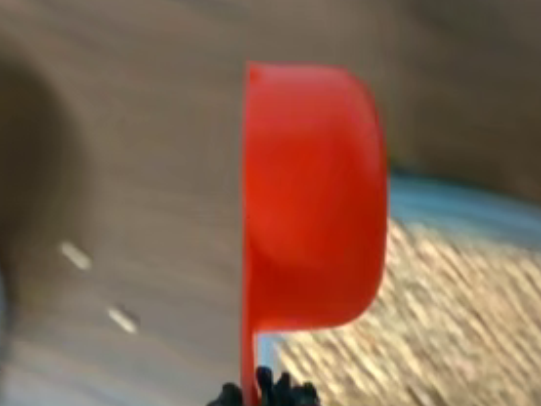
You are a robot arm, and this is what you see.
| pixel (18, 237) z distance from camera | 341 millimeters |
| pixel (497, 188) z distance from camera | 342 millimeters |
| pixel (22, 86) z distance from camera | 354 millimeters |
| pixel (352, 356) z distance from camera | 275 millimeters |
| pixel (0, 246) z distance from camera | 340 millimeters |
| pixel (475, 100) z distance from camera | 351 millimeters |
